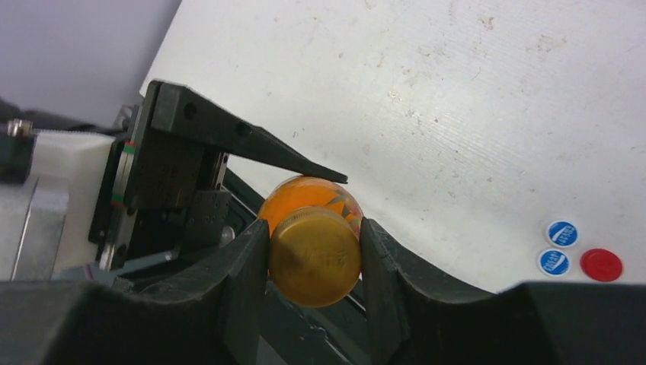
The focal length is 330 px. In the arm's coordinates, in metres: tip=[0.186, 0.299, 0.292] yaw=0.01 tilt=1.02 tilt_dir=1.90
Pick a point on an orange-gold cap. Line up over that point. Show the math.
Orange-gold cap: at (314, 266)
Going straight down, the gripper lands at: (313, 222)
Offset right in the image ≈ 0.010 m
Offset up in the image ≈ -0.016 m
Image right, in the arm's axes = (cos(yaw), sin(yaw)) = (cos(0.01), sin(0.01)) = (1.000, 0.010)
Image up, in the arm's axes = (-sin(yaw), cos(yaw)) = (-0.010, 1.000)
Move = offset right × image right + offset up × image up = 0.010 × (1.000, 0.010) + (-0.016) × (-0.010, 1.000) = (0.010, -0.016) m
Target = tip + move = (0.186, 0.299) + (0.010, -0.016) = (0.196, 0.283) m
Distance to move = √(0.010² + (-0.016)²) = 0.019 m
Lined up to begin with (within 0.02 m)? 0.019 < 0.02, so yes
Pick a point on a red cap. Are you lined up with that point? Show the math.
Red cap: at (600, 265)
Going straight down, the gripper lands at: (313, 222)
Offset right in the image ≈ 0.170 m
Offset up in the image ≈ -0.052 m
Image right, in the arm's axes = (cos(yaw), sin(yaw)) = (cos(0.01), sin(0.01)) = (1.000, 0.010)
Image up, in the arm's axes = (-sin(yaw), cos(yaw)) = (-0.010, 1.000)
Move = offset right × image right + offset up × image up = 0.170 × (1.000, 0.010) + (-0.052) × (-0.010, 1.000) = (0.171, -0.050) m
Target = tip + move = (0.186, 0.299) + (0.171, -0.050) = (0.357, 0.249) m
Distance to move = √(0.171² + (-0.050)²) = 0.178 m
Lined up (within 0.02 m)? 0.178 ≥ 0.02, so no
